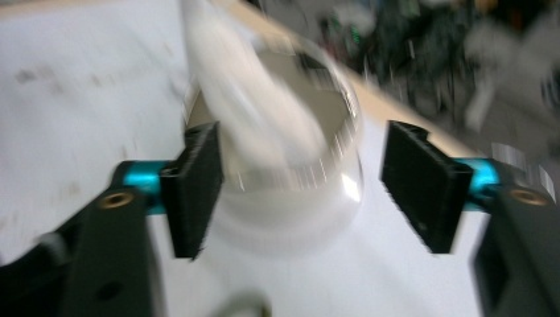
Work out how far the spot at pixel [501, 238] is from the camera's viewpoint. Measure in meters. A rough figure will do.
about 0.06 meters

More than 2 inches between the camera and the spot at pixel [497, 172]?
yes

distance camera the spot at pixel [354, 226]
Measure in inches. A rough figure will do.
about 10 inches

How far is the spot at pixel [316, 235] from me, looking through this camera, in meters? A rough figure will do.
about 0.24 meters

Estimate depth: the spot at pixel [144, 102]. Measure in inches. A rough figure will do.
about 12 inches

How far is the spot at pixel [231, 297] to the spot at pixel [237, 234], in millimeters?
about 48 millimeters

